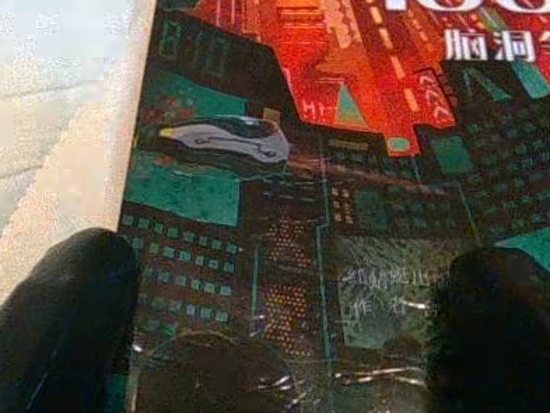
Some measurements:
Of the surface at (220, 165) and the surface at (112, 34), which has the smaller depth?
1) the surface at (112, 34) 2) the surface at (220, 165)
2) the surface at (220, 165)
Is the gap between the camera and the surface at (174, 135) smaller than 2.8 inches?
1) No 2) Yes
1) No
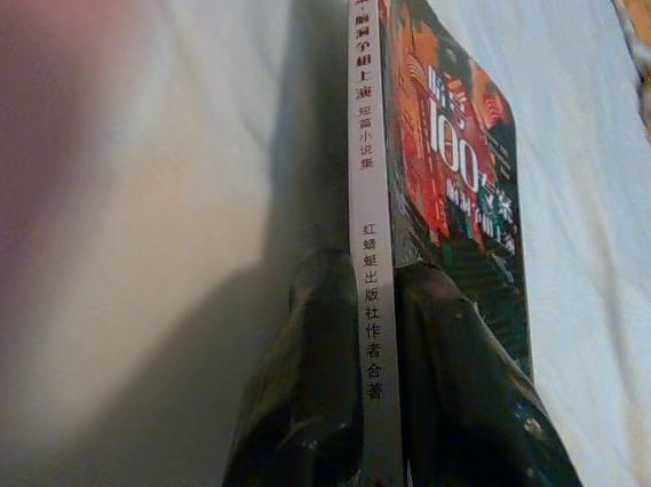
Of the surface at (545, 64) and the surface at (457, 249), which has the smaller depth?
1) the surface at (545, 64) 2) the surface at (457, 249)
2) the surface at (457, 249)
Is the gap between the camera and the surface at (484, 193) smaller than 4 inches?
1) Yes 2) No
2) No
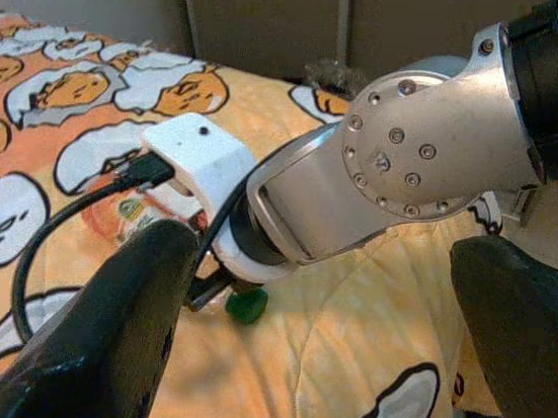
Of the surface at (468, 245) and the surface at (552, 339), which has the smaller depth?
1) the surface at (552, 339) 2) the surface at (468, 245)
1) the surface at (552, 339)
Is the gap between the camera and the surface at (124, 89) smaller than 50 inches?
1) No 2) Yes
2) Yes
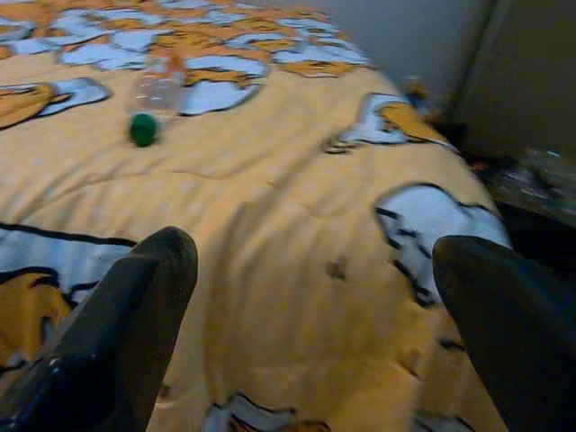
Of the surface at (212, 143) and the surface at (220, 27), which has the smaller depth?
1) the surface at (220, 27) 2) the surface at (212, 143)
2) the surface at (212, 143)
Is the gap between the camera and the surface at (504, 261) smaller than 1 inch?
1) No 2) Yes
1) No
